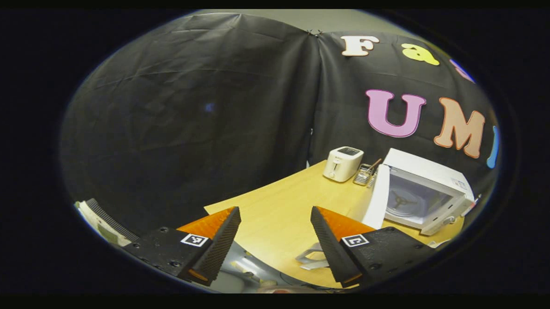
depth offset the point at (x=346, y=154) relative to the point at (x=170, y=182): 109mm.
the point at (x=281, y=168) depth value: 939mm.
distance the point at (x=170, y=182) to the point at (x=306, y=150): 842mm.
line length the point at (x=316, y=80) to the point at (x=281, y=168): 668mm.
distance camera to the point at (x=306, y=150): 1002mm.
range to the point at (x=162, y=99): 381mm.
